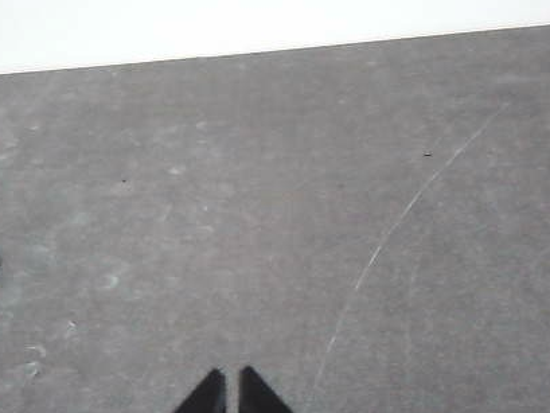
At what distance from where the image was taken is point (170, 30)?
2.195ft

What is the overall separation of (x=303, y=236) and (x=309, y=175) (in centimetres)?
7.9

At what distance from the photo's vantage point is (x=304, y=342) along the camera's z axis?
29.2 cm

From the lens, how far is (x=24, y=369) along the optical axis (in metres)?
0.28

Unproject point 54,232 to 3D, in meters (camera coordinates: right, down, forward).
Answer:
(-0.144, 0.017, 0.387)

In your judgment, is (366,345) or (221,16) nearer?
(366,345)

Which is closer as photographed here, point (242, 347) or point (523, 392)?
point (523, 392)

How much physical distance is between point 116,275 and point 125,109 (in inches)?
10.35

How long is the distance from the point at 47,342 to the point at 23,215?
0.457 ft

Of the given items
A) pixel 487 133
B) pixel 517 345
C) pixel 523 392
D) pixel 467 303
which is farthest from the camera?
pixel 487 133

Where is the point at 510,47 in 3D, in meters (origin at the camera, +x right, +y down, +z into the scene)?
(0.237, -0.160, 0.648)

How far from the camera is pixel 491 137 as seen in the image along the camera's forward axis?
47.4 cm

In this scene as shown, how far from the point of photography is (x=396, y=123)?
508 mm

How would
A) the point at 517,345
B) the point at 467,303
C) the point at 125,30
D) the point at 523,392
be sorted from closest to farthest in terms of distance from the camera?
the point at 523,392 → the point at 517,345 → the point at 467,303 → the point at 125,30

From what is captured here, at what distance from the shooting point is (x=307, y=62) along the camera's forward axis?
2.140 ft

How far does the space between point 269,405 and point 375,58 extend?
586 millimetres

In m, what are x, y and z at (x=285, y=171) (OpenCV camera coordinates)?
(0.008, -0.025, 0.445)

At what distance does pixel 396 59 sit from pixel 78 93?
1.064 feet

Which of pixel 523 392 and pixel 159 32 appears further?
pixel 159 32

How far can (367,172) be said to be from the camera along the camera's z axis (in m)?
0.44

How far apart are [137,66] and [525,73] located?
39.1 centimetres

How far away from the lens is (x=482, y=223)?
0.38m

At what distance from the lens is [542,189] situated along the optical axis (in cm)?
40.7
